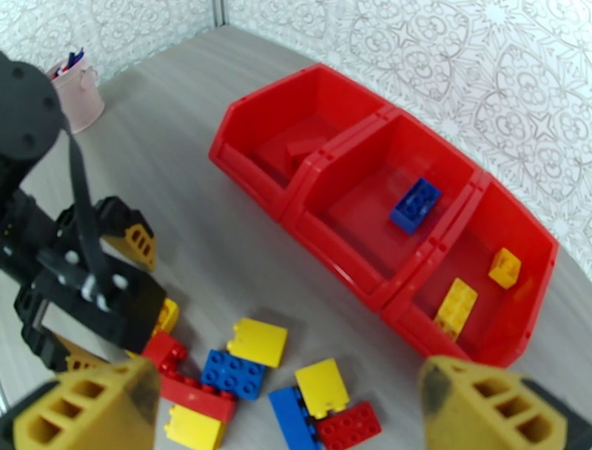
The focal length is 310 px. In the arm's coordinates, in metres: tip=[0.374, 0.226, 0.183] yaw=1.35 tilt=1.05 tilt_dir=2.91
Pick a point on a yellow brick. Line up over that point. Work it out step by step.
Yellow brick: pixel (319, 380)
Spot straight below the gripper: (292, 394)
Error right in the picture ≈ 0.020 m
Error up in the picture ≈ 0.011 m
Picture right, in the arm's axes = (cos(yaw), sin(yaw)) = (cos(1.35), sin(1.35)) = (0.219, 0.976)
Picture up, in the arm's axes = (-sin(yaw), cos(yaw)) = (-0.976, 0.219)
Move = error right × picture right + error up × picture up = 0.020 × (0.219, 0.976) + 0.011 × (-0.976, 0.219) = (-0.006, 0.022) m
Goal = tip + move = (0.374, 0.226) + (-0.006, 0.022) = (0.368, 0.248) m
Distance to move = √((-0.006)² + 0.022²) = 0.023 m
Already lined up (within 0.02 m)? 0.023 ≥ 0.02, so no
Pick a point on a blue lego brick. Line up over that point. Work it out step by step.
Blue lego brick: pixel (226, 372)
Spot straight below the gripper: (292, 394)
Error right in the picture ≈ -0.053 m
Error up in the picture ≈ 0.017 m
Picture right, in the arm's axes = (cos(yaw), sin(yaw)) = (cos(1.35), sin(1.35)) = (0.219, 0.976)
Picture up, in the arm's axes = (-sin(yaw), cos(yaw)) = (-0.976, 0.219)
Move = error right × picture right + error up × picture up = -0.053 × (0.219, 0.976) + 0.017 × (-0.976, 0.219) = (-0.028, -0.048) m
Goal = tip + move = (0.374, 0.226) + (-0.028, -0.048) = (0.346, 0.178) m
Distance to move = √((-0.028)² + (-0.048)²) = 0.056 m
Already lined up (within 0.02 m)? 0.056 ≥ 0.02, so no
